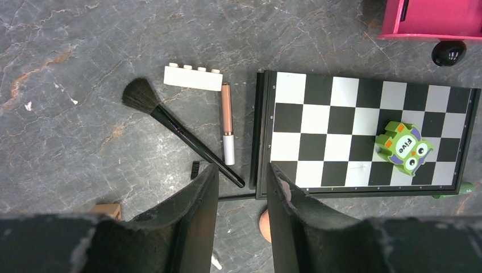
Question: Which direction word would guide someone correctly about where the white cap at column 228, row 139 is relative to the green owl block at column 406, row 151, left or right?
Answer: Left

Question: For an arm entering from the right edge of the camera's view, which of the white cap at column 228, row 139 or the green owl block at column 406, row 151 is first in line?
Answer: The green owl block

